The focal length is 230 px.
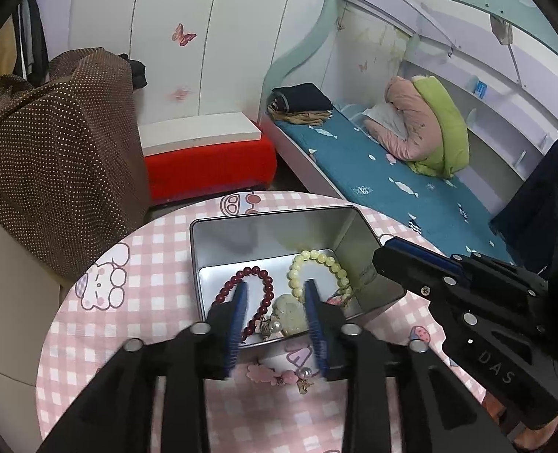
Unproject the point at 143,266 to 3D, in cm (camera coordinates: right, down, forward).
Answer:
(-13.3, 3.9, 19.3)

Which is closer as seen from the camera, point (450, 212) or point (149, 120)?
point (450, 212)

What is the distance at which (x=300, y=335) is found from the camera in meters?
0.118

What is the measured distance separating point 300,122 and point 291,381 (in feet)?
4.041

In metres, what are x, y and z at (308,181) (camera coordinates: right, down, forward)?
(0.136, -0.206, 1.036)

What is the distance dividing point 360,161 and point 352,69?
2.866 ft

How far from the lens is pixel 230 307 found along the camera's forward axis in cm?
9.4

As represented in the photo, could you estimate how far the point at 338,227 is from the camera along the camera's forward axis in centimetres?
21.7

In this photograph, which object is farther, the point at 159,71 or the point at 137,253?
the point at 159,71

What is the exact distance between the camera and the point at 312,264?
230 millimetres

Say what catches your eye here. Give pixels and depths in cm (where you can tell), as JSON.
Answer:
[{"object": "pale yellow bead bracelet", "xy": [315, 256]}, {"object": "pearl", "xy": [276, 325], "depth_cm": 17.9}, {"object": "pink charm", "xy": [272, 377], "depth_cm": 15.0}, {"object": "open metal tin", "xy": [276, 215], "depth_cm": 17.8}, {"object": "dark red bead bracelet", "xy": [263, 277]}]

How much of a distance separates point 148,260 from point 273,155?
43.35 inches

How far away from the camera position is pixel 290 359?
16.5cm

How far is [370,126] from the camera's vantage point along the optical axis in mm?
1269

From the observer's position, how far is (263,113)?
128.9cm

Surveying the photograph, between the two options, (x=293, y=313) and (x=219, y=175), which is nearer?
(x=293, y=313)

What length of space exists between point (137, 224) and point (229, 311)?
0.763 meters

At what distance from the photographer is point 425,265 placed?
102mm
